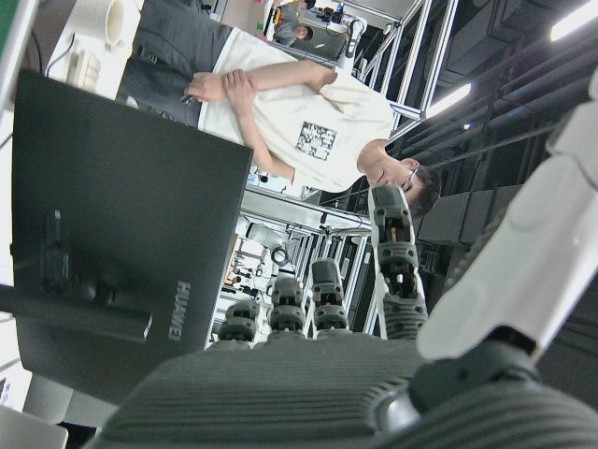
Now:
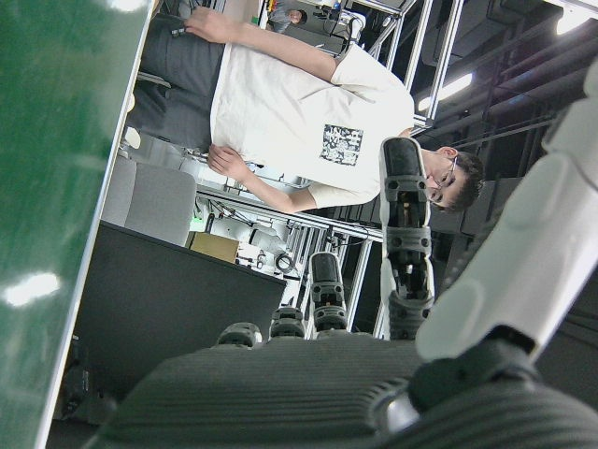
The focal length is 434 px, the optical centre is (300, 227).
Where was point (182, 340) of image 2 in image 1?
[157, 211]
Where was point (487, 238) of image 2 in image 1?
on the gripper
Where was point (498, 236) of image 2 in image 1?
on the gripper
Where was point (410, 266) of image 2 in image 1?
moved
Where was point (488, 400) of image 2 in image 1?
on the gripper
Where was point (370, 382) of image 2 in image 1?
on the gripper
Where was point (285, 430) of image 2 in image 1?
on the gripper
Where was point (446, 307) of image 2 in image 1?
on the gripper
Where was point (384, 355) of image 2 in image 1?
on the gripper
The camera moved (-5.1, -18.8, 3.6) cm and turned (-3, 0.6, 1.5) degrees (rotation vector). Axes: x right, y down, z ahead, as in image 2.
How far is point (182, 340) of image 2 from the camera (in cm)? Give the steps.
Same point in image 1: (157, 211)
Lens distortion: small
Corrected for the turn = (157, 211) rotated by (3, -0.6, -1.5) degrees = (151, 192)
Disparity in y = 192 - 340 = -148 px
Pixels from centre = 192 - 227 = -35 px
Depth = (focal length × move down - pixels from centre × move ahead) / disparity = (434 × (-18.8) - (-35) × 3.6) / (-148) = (-8159.2 - (-126)) / (-148) = -8033.2 / (-148) = 54.3 cm
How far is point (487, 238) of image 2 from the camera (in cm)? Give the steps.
Same point in image 1: it moves with the camera, so can't triangulate
Depth ≈ 8.1 cm
